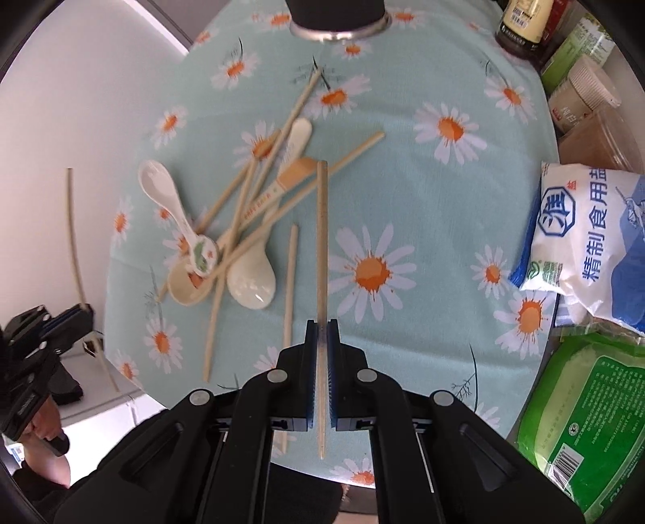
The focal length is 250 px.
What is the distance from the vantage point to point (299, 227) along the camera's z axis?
0.18 metres

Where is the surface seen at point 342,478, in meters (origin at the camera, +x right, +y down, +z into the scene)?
(0.020, 0.190, 0.163)

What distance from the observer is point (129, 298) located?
0.22m

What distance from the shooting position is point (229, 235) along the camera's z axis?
17.1 cm

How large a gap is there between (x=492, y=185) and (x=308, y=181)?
141 millimetres

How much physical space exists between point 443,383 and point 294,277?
13.6 centimetres

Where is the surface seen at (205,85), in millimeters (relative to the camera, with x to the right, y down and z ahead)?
(-133, -213, 207)

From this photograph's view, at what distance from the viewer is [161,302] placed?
205mm

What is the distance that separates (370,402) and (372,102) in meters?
0.20

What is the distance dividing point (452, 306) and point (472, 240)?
0.05m

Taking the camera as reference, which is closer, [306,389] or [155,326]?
[306,389]

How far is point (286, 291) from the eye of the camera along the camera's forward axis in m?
0.18

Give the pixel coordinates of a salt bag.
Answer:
[593,238]

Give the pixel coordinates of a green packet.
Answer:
(584, 410)

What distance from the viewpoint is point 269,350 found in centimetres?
17.9

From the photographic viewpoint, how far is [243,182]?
0.19 meters

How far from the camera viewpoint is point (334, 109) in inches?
6.83
